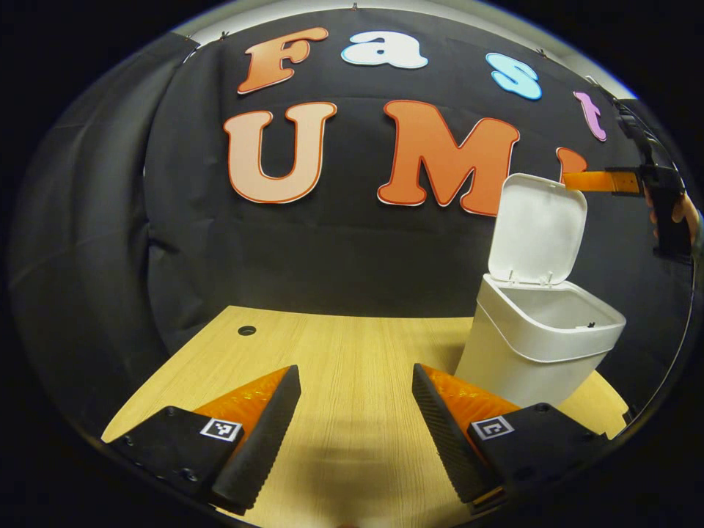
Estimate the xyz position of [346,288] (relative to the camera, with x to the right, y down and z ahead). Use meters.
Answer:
(-0.016, 0.080, 0.666)

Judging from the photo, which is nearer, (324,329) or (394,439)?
(394,439)

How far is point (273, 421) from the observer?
0.273ft

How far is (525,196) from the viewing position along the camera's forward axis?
1.015ft

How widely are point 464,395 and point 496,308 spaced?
243 mm

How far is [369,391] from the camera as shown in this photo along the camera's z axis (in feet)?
1.415

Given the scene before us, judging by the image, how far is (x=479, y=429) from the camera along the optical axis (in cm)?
5.7

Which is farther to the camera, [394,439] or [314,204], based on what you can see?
[314,204]

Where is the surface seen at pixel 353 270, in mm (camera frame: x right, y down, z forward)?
(5, 22, 641)

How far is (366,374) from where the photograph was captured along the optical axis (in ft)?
1.572

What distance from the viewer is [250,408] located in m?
0.084

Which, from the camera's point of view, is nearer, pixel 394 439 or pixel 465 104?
pixel 394 439

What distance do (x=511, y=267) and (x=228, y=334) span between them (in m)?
0.712

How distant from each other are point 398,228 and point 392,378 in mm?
419

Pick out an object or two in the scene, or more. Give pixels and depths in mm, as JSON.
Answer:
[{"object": "white bin", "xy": [541, 353], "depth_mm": 180}]

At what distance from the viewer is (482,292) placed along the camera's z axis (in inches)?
13.90

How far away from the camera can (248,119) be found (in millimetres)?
459

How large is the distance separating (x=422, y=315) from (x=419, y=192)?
1.374 ft
